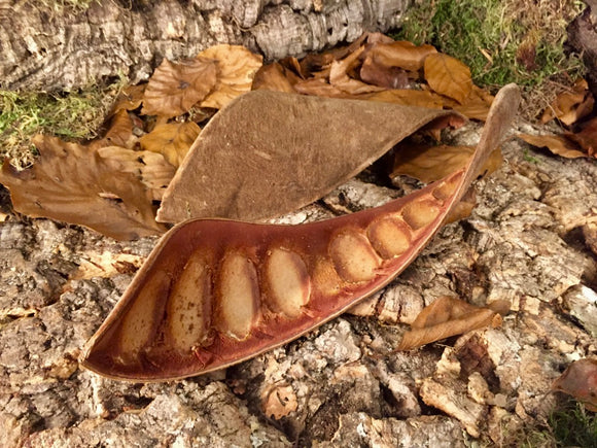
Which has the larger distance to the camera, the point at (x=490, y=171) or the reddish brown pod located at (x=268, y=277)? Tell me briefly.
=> The point at (x=490, y=171) is more distant.
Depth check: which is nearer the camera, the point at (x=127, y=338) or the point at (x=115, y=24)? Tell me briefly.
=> I'd say the point at (x=127, y=338).
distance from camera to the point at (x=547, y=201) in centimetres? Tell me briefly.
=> That's 52.1 centimetres.
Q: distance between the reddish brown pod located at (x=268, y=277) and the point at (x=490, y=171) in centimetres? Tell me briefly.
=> About 16.8 centimetres, straight-line.
